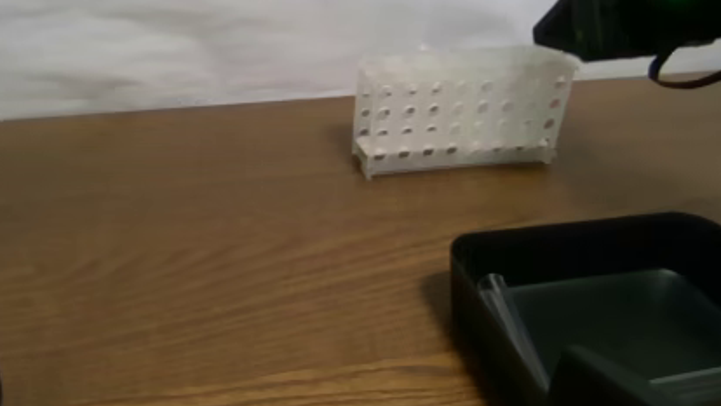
* **closer to viewer pixel (439, 291) vs pixel (225, 345):** Pixel (225, 345).
* **camera depth of pixel (277, 100):** 63 centimetres.
* **pixel (570, 324) distance from viewpoint:** 37 centimetres.
* **distance camera to pixel (192, 157):** 51 centimetres.
* **depth at pixel (472, 27):** 66 centimetres.
* **estimated depth of pixel (674, 138):** 62 centimetres.
